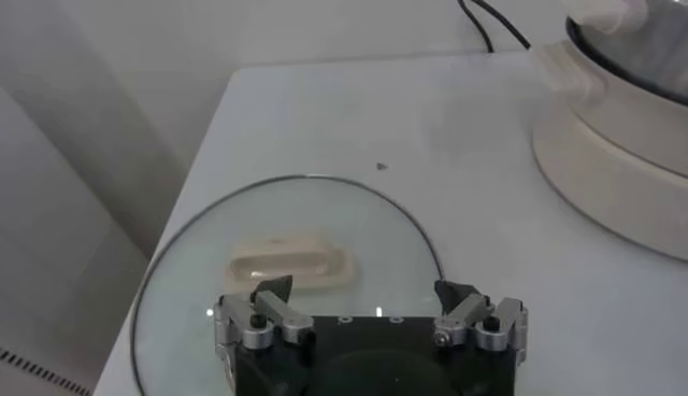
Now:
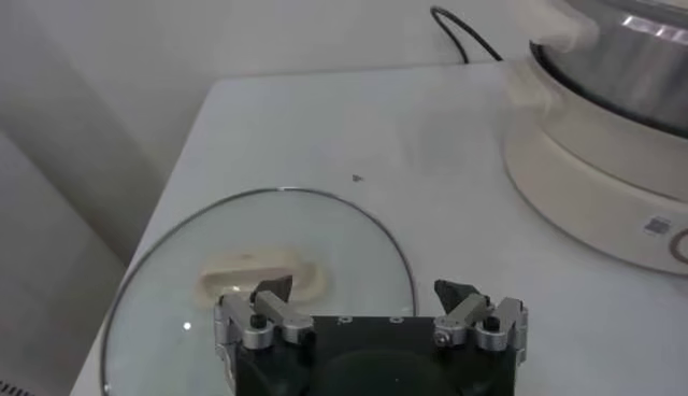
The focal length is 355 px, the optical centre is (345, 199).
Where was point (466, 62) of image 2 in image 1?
[490, 51]
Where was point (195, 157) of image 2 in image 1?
[218, 144]
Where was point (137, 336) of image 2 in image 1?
[166, 318]
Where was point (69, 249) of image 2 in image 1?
[93, 235]
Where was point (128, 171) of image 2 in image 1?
[149, 160]
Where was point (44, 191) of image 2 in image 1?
[70, 177]
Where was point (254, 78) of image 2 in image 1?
[275, 66]
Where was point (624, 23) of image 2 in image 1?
[675, 0]
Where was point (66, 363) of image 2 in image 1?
[91, 346]
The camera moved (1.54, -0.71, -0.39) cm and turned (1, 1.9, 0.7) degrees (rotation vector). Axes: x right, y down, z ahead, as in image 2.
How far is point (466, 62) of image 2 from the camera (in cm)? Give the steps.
Same point in image 1: (490, 51)
Lens distortion: small
Corrected for the turn = (490, 51) rotated by (-1, -1.9, -0.7) degrees = (474, 58)
Shift in x = 474 - 466 = 8 px, too small to triangulate
Estimated depth ≈ 64.3 cm
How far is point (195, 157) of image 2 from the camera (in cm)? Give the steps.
Same point in image 1: (218, 144)
Lens distortion: small
Corrected for the turn = (218, 144) rotated by (-1, -1.9, -0.7) degrees = (204, 151)
Shift in x = 204 - 195 = 9 px, too small to triangulate
Estimated depth ≈ 49.0 cm
